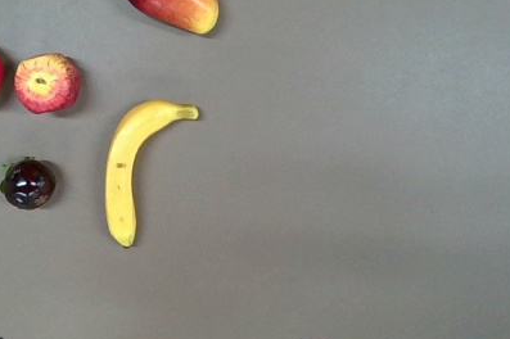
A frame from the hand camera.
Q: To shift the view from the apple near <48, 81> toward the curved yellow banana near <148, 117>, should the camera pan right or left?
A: Right.
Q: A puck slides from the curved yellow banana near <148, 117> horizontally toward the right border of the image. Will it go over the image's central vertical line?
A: Yes.
